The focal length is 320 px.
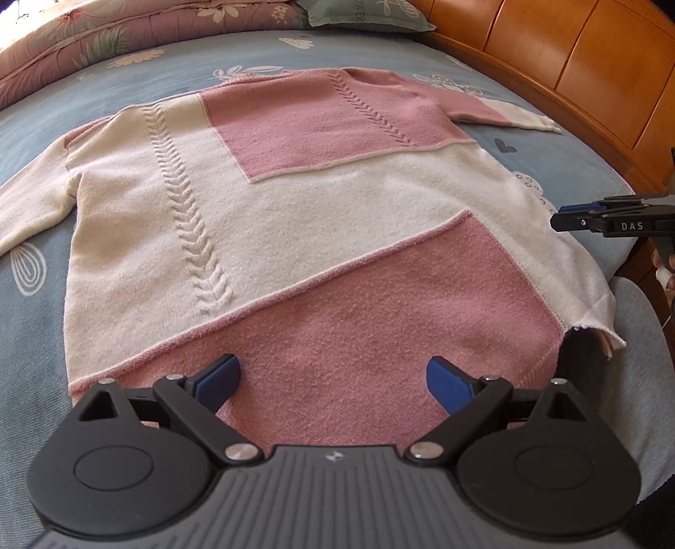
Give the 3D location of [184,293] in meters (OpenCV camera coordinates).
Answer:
(-0.087, 0.005, 0.170)

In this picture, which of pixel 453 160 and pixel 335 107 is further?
pixel 335 107

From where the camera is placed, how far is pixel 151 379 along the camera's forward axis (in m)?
0.138

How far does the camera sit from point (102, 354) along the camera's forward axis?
0.137m

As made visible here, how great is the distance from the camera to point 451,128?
335 mm

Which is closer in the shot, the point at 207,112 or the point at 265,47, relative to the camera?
the point at 207,112

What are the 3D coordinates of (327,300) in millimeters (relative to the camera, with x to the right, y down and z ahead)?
(-4, 9, 181)

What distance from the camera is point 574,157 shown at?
42.8cm

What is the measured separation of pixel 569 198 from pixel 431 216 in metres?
0.270

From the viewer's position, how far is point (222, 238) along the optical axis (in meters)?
0.195

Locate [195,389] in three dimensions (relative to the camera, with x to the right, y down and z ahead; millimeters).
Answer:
(-49, 37, 100)

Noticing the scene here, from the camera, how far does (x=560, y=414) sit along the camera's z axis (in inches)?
2.92

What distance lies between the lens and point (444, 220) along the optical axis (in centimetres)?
23.6

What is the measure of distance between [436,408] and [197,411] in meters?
0.125

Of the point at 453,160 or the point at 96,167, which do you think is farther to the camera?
the point at 453,160

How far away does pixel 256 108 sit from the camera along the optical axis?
31.3cm

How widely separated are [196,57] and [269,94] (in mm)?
345

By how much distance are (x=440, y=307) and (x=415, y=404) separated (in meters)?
0.066

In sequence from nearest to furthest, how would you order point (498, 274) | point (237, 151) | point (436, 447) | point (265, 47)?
point (436, 447) < point (498, 274) < point (237, 151) < point (265, 47)

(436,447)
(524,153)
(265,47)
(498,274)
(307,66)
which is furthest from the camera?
(265,47)

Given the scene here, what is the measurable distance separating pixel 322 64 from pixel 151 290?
1.678ft

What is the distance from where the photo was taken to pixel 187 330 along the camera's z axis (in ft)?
0.511

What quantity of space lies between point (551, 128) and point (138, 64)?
884mm
